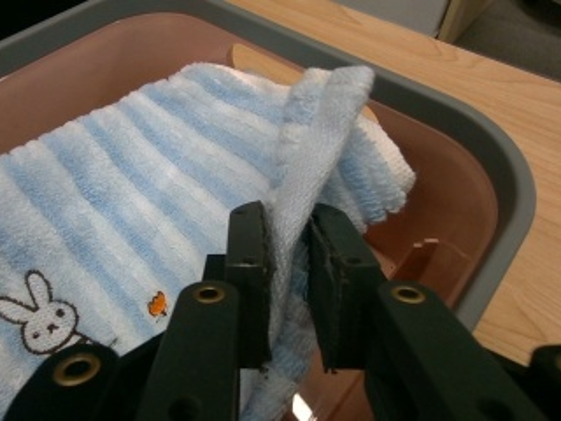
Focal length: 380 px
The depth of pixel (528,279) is 7 inches.
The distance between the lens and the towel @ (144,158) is 6 inches.
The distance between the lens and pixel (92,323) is 5 inches.
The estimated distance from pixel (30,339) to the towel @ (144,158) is 3 inches.
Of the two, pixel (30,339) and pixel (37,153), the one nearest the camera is pixel (30,339).
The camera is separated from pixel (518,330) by 7 inches.
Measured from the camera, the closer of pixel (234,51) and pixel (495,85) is pixel (234,51).
